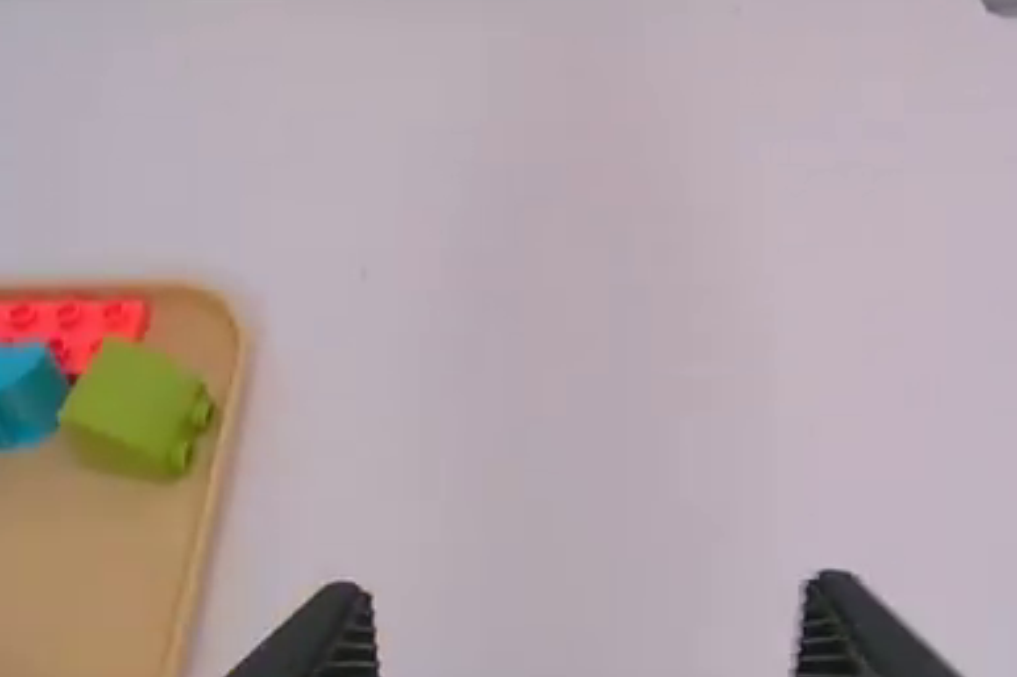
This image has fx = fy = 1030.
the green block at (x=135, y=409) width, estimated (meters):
0.04
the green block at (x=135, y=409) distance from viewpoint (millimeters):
317
